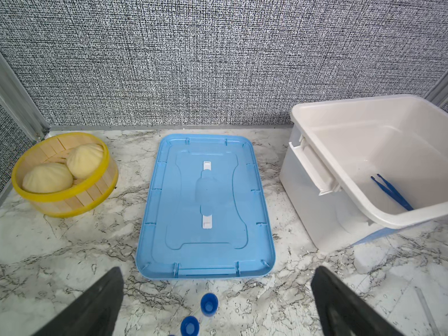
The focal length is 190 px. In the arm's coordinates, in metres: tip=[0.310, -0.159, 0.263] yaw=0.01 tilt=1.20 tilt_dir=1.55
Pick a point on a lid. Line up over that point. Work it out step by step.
Lid: at (204, 200)
Spot straight below the gripper: (205, 311)
Error right in the picture ~ 0.000 m
Error up in the picture ~ 0.202 m
Picture right, in the arm's axes = (cos(yaw), sin(yaw)) = (cos(0.01), sin(0.01)) = (1.000, 0.010)
Picture up, in the arm's axes = (-sin(yaw), cos(yaw)) = (-0.010, 1.000)
Move = error right * picture right + error up * picture up = 0.000 * (1.000, 0.010) + 0.202 * (-0.010, 1.000) = (-0.002, 0.202) m
Goal = tip + move = (0.310, -0.159) + (-0.002, 0.202) = (0.308, 0.043) m
Distance to move = sqrt((-0.002)**2 + 0.202**2) = 0.202 m
Already lined up (within 0.02 m)? 0.202 >= 0.02, so no
